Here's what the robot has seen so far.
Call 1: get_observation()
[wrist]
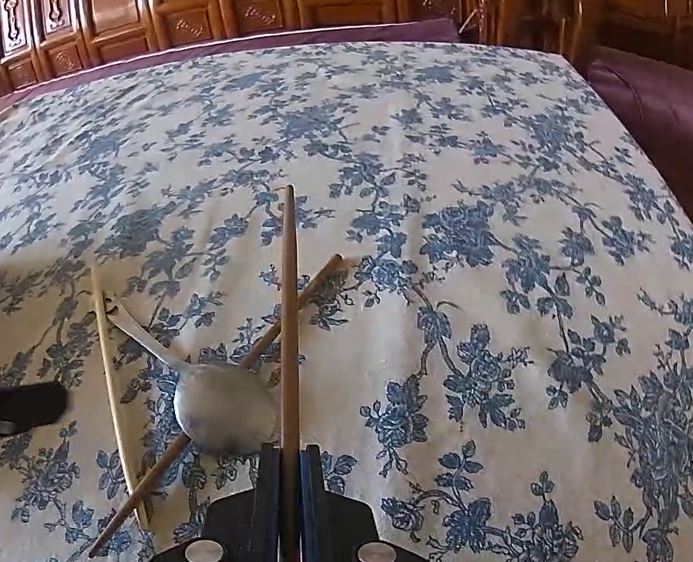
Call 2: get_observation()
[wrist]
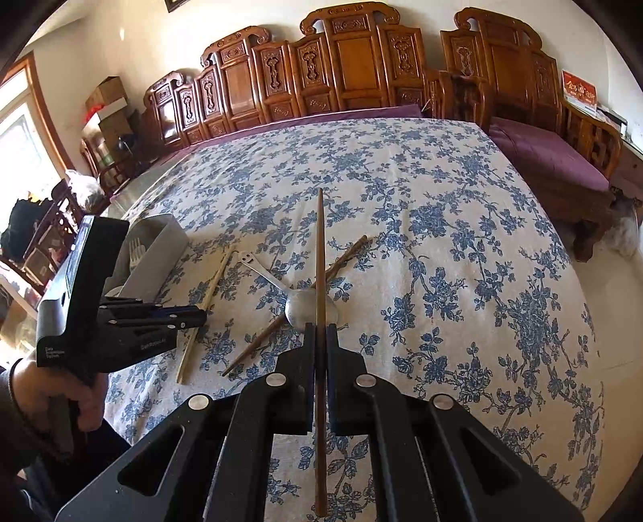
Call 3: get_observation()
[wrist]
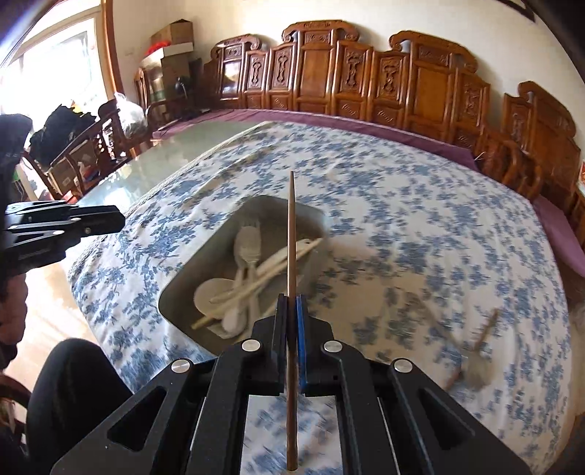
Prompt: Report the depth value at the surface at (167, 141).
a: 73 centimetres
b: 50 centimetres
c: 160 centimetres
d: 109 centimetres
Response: a: 73 centimetres

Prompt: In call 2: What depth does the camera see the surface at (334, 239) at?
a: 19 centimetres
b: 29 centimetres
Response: b: 29 centimetres

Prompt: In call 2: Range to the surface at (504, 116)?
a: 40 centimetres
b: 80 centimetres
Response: b: 80 centimetres

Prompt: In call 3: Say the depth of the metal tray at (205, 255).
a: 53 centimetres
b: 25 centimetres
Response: b: 25 centimetres

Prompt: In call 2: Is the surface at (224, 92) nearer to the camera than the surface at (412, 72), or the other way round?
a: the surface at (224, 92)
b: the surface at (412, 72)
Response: b: the surface at (412, 72)

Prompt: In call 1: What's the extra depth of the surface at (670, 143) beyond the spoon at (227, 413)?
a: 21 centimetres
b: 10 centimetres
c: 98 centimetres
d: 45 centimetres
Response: d: 45 centimetres

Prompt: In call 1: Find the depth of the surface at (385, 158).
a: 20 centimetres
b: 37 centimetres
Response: b: 37 centimetres

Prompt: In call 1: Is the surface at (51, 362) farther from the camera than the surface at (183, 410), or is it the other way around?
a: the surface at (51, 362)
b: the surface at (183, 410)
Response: a: the surface at (51, 362)

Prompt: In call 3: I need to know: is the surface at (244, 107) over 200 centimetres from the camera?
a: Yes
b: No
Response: b: No

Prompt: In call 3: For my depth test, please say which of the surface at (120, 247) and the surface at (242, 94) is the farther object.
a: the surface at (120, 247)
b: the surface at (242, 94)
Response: b: the surface at (242, 94)

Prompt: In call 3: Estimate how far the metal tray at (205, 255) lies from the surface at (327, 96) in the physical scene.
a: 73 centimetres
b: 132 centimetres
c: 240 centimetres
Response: b: 132 centimetres

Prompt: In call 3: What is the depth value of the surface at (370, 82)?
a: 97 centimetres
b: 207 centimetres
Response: a: 97 centimetres

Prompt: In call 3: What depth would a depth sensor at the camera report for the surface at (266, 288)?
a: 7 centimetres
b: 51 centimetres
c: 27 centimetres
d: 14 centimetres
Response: c: 27 centimetres

